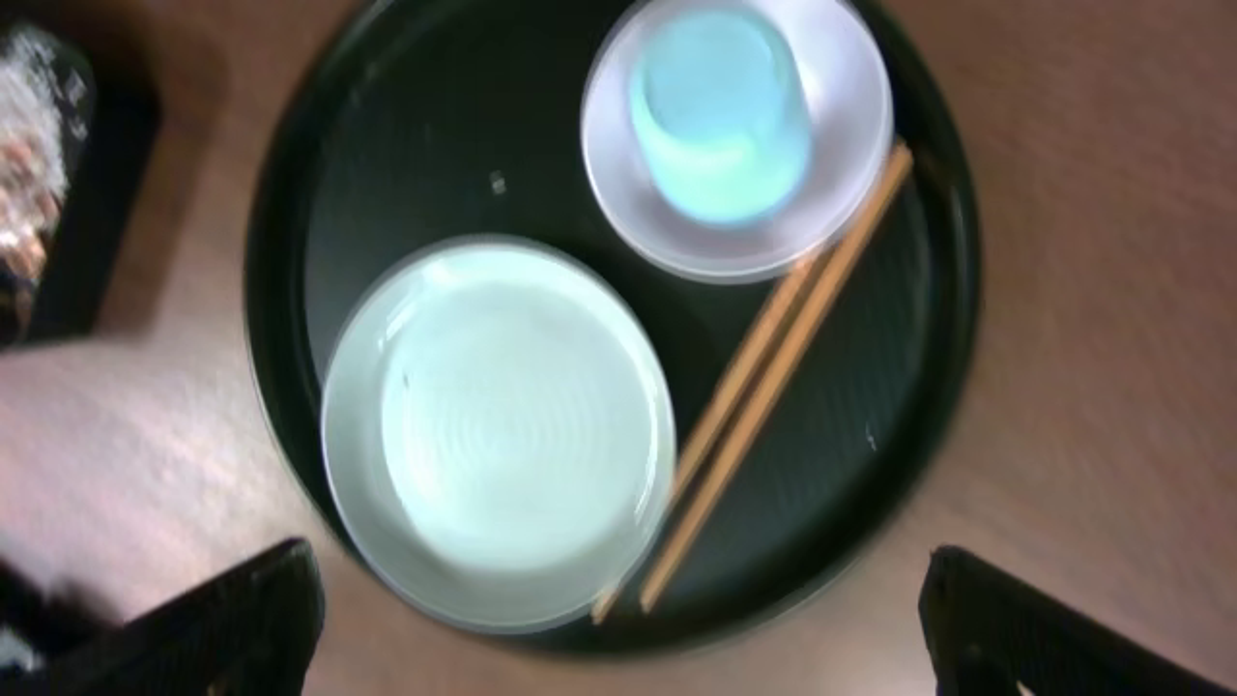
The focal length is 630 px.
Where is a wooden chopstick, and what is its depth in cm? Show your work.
Position in the image: (822, 292)
Edge pixels: (641, 606), (906, 150)
Size in the image = sqrt((906 - 641)^2 + (606 - 150)^2) = 527 px
Physical size ≈ 24.7 cm
Distance = focal length * physical size / size in the image = 630 * 24.7 / 527 = 29.5 cm
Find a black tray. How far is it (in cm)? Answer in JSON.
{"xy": [428, 145], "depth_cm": 33.7}
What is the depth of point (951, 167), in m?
0.262
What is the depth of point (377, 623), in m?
0.352
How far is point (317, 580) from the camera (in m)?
0.097
